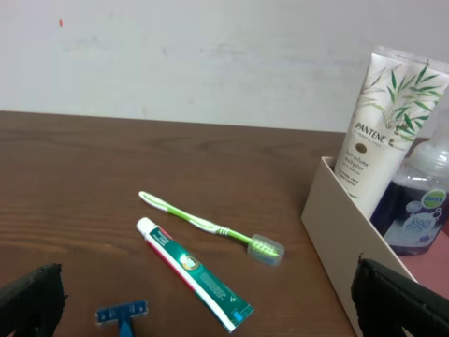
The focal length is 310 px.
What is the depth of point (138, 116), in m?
0.60
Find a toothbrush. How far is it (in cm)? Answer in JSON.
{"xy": [266, 249], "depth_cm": 31.7}
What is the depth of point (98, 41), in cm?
52.6
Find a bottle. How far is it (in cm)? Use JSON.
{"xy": [427, 188], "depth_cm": 29.6}
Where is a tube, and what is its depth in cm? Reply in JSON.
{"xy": [407, 79], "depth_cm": 24.7}
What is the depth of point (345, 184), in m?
0.30
